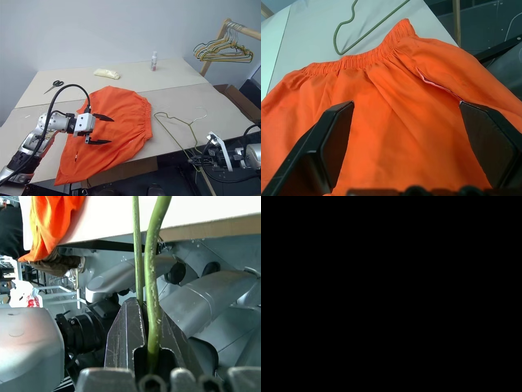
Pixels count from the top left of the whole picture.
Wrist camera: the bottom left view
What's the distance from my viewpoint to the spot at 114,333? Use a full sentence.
In camera coordinates, the spot at 114,333 has a depth of 2.6 in.
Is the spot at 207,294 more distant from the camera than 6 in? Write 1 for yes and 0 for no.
1
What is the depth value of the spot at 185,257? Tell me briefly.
The spot at 185,257 is at a depth of 36.8 in.
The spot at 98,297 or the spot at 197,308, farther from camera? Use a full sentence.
Between the spot at 197,308 and the spot at 98,297, the one that lies farther from the camera is the spot at 98,297.
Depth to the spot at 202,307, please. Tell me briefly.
The depth of the spot at 202,307 is 12.0 in.
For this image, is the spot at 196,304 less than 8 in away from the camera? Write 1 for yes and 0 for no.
0
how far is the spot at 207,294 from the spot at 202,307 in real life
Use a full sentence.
The vector from the spot at 202,307 to the spot at 207,294 has a length of 1.3 in.
